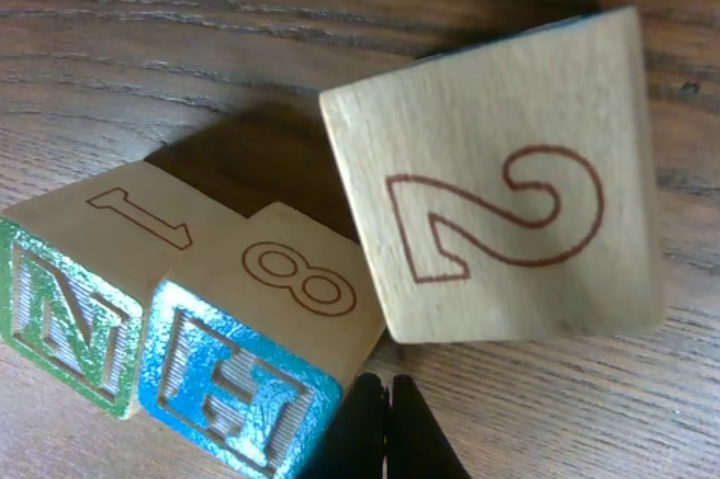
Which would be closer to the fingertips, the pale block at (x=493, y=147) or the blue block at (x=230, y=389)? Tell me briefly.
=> The blue block is nearer.
